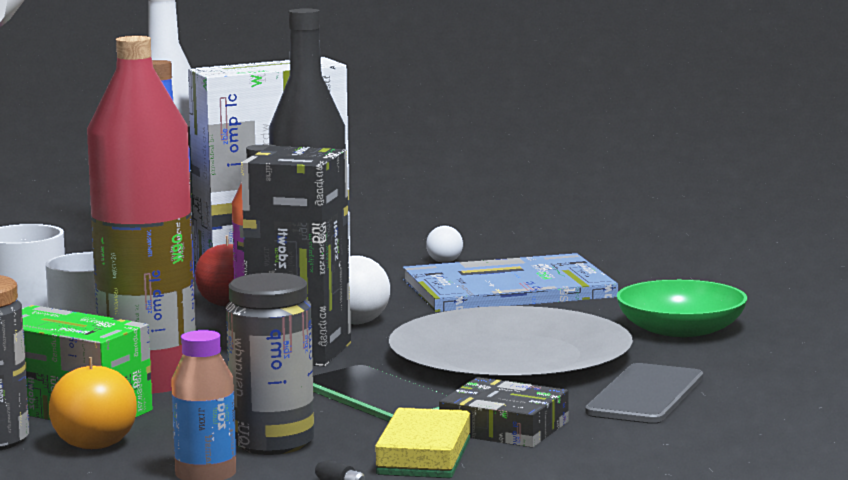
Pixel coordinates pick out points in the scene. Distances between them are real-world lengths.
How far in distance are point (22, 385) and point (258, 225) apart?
299mm

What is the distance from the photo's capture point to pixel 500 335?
2.131 meters

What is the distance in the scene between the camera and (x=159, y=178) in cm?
194.0

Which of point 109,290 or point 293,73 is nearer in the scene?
point 109,290

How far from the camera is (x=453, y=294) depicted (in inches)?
88.19

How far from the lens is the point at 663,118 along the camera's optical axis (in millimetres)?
3217

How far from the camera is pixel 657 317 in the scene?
2099mm

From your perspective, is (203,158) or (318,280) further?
(203,158)

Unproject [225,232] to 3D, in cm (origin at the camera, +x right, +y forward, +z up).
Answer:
(-21.0, 235.5, 0.8)

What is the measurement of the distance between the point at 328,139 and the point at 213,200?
0.215 meters

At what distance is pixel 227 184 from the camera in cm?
234.4

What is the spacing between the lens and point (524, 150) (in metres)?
3.006

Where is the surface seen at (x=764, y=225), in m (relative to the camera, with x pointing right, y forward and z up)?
(0.392, 2.570, 0.017)

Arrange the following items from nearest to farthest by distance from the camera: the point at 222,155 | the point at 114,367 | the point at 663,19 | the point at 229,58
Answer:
the point at 114,367 < the point at 222,155 < the point at 229,58 < the point at 663,19

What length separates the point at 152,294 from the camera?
1960 millimetres

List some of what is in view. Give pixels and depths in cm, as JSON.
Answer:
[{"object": "ball", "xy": [444, 244], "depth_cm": 239.8}, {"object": "phone", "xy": [374, 391], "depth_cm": 195.2}]

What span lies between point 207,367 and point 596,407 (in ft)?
1.170

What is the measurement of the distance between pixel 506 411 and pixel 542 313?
0.342m
